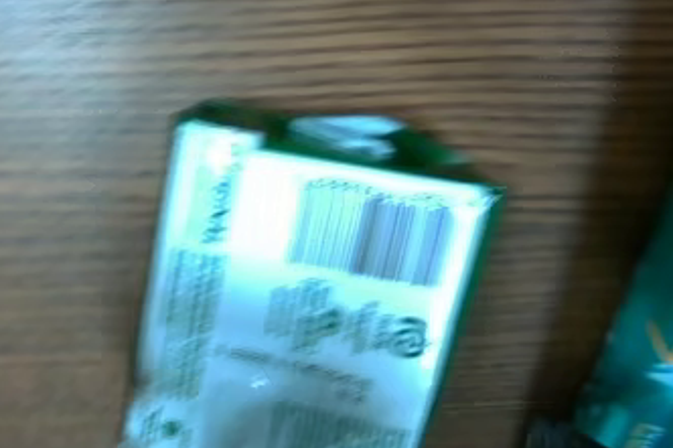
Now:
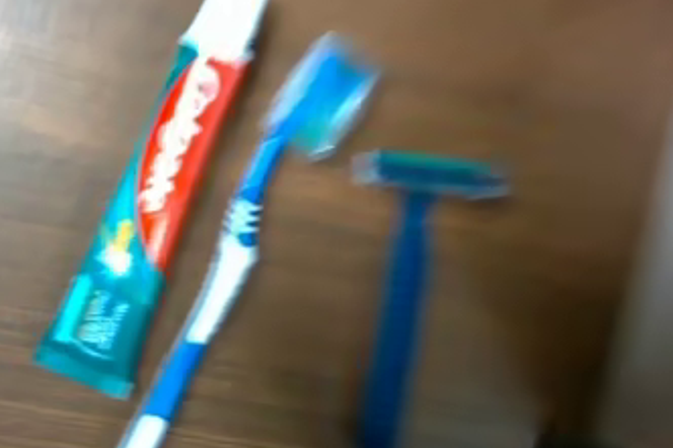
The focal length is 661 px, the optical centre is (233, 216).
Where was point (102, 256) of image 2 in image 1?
[657, 373]
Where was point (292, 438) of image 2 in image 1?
out of view
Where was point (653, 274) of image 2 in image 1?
out of view
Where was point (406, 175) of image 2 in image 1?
out of view
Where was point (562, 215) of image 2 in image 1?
out of view
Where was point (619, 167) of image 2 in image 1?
out of view
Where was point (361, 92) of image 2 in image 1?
out of view
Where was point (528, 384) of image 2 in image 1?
out of view
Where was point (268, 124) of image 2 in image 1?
out of view
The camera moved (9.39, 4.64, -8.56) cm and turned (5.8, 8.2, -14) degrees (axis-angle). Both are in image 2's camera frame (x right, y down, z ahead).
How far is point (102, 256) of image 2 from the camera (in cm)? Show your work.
In image 1: (657, 373)
Lens distortion: small
Without the rotation = (657, 373) rotated by (-5.8, -8.2, 14) degrees = (492, 515)
Parallax in x = 492 - 102 = 390 px
Pixels from centre = 492 - 233 = 259 px
Depth = (focal length × move right - pixels from centre × move ahead) / parallax = (661 × 9.39 - 259 × (-8.56)) / 390 = (6206.79 - (-2217.04)) / 390 = 8423.83 / 390 = 21.6 cm
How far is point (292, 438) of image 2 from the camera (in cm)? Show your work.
In image 1: out of view, so can't triangulate
Depth ≈ 24.1 cm
